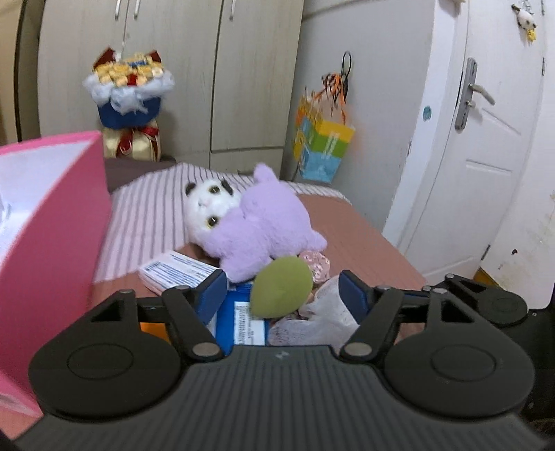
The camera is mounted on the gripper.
If you kept only the pixel columns with index above width / 2, would the part of the pink box at (66,193) still be visible?
=> no
Reading the photo row by row from the bottom, which of the plush toy at (211,199) or the green egg-shaped sponge at (282,287) would you reach first?
=> the green egg-shaped sponge
Should a planner that only sees the right half of the picture be able to grasp the pink box at (66,193)?
=> no
